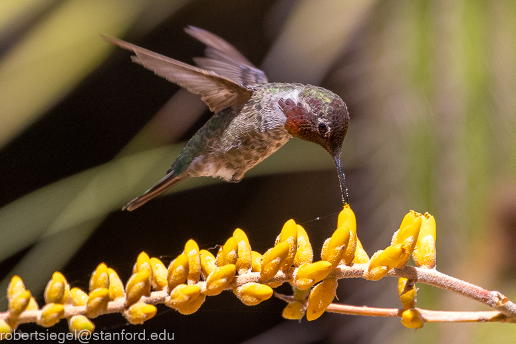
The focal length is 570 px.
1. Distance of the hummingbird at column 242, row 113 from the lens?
21 cm
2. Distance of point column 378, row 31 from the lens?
28 cm
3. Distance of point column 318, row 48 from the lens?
28 cm
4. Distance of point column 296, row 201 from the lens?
28 cm
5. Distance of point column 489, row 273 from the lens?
27 cm
